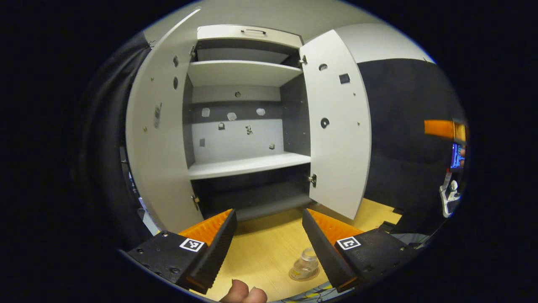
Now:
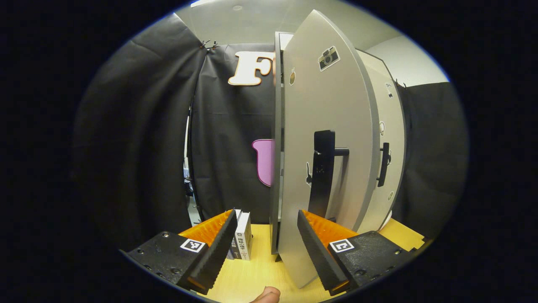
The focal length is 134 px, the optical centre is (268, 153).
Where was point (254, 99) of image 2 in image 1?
hidden
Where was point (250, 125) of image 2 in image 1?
hidden
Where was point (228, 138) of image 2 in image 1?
hidden
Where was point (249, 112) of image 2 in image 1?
hidden
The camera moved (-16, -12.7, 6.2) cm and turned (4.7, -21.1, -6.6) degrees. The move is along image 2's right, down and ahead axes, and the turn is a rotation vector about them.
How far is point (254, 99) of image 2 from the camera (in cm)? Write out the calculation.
Same point in image 1: hidden, so can't triangulate
Depth by eye ≈ 65.2 cm
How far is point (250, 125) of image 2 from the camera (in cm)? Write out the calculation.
Same point in image 1: hidden, so can't triangulate
Depth by eye ≈ 67.4 cm
